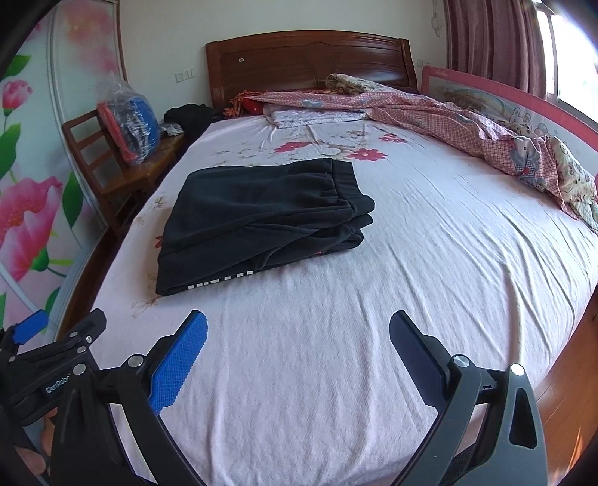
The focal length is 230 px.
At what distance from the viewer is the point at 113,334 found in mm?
226

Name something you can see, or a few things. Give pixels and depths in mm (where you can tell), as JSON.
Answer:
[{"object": "crumpled pink quilt", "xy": [467, 127], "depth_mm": 584}, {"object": "bed rail", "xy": [523, 108]}]

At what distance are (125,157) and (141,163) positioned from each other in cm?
13.0

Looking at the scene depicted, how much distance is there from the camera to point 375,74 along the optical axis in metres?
1.50

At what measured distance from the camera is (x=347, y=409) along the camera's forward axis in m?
0.17

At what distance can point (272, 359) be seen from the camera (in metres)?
0.21

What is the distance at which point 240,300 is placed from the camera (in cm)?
26.4

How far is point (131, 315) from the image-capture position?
24.9cm

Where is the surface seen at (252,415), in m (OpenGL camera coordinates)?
(-0.043, -0.151, -0.169)

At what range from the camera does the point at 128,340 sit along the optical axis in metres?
0.22

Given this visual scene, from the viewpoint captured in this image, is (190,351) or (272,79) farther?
(272,79)

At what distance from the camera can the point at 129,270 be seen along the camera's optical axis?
316mm

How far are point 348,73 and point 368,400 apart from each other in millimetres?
2105

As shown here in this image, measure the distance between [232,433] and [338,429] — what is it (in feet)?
0.31

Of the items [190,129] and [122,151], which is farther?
[190,129]

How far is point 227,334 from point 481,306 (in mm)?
312

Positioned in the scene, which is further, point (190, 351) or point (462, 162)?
point (462, 162)

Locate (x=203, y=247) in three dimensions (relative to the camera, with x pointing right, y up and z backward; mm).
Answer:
(-117, 4, -267)
